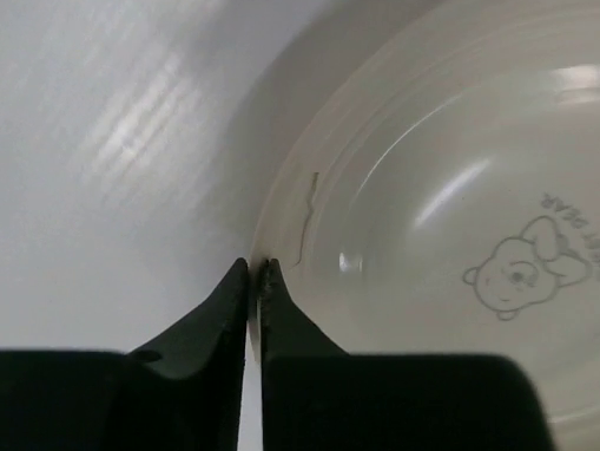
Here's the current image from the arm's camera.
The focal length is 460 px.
Which has more distance from the camera: the point at (284, 345) or the cream plate at (462, 222)?
Options: the point at (284, 345) | the cream plate at (462, 222)
the cream plate at (462, 222)

Camera-to-point at (374, 255) range?
Options: 309 mm | 160 mm | 596 mm | 1150 mm
160 mm

Guess how far the point at (597, 440) is from the lens.
Options: 102 mm | 193 mm
193 mm

Straight-line distance, the point at (30, 6) to the point at (139, 85)?
Options: 24 mm | 17 mm | 35 mm
35 mm

how far is the cream plate at (462, 222) from the point at (284, 345) in real life
Options: 28 mm | 93 mm | 51 mm | 172 mm
93 mm

what is distance of the point at (7, 146) to the camera
Options: 68 mm | 139 mm | 33 mm
139 mm

